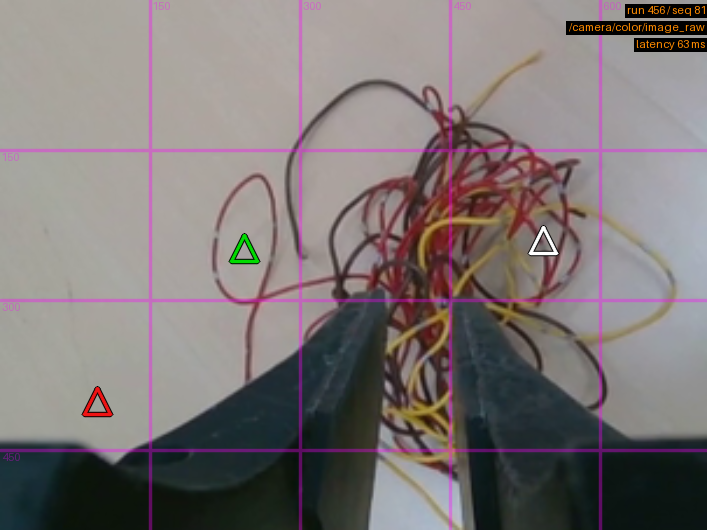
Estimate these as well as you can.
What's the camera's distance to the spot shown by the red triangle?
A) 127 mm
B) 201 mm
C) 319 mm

C

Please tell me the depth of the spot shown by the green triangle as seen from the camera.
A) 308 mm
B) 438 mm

A

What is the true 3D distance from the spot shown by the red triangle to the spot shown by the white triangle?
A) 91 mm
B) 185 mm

B

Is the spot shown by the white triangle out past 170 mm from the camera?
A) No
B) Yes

B

